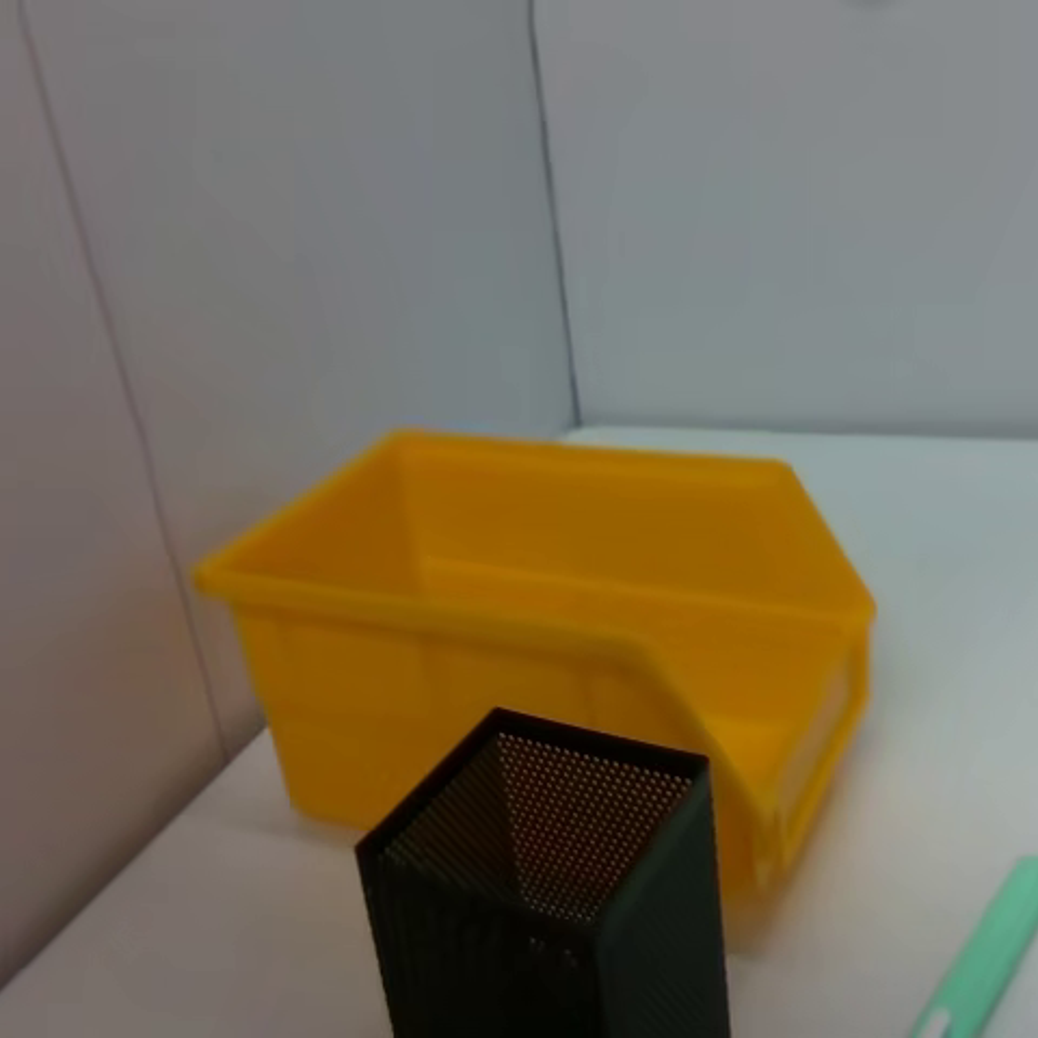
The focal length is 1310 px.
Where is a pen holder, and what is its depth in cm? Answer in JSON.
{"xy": [541, 881], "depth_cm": 39.5}
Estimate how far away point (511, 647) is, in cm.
42.7
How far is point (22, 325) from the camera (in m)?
0.465
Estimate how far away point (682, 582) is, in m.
0.535
